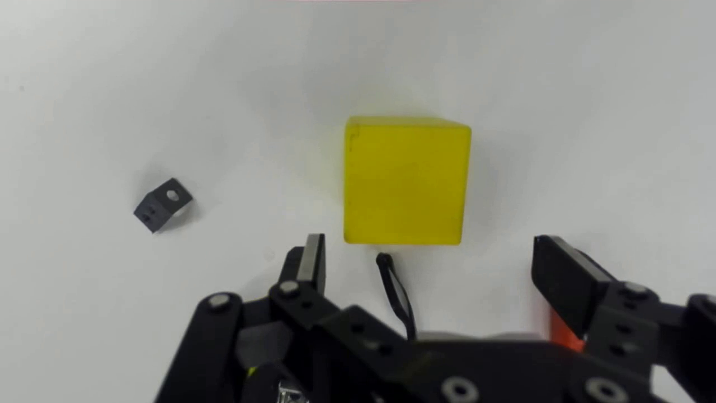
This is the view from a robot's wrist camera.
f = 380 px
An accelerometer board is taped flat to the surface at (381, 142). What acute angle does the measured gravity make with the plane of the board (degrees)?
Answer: 88
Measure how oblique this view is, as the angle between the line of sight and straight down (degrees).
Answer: 15
